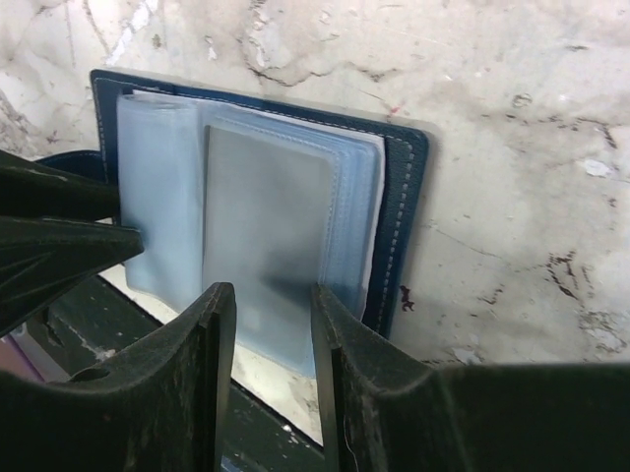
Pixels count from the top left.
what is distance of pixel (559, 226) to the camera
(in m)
Approx. 0.112 meters
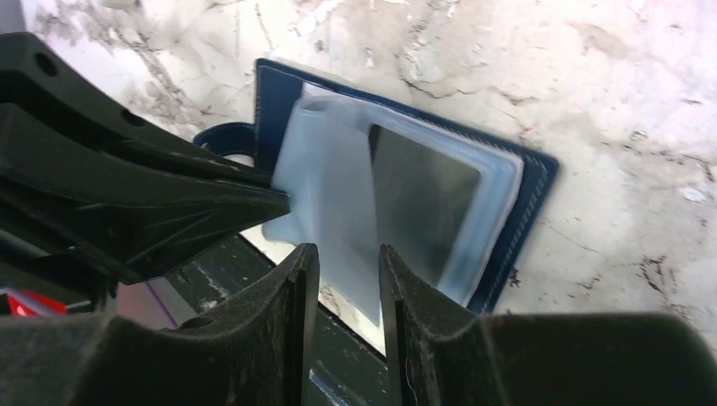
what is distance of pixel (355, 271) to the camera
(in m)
Approx. 0.196 meters
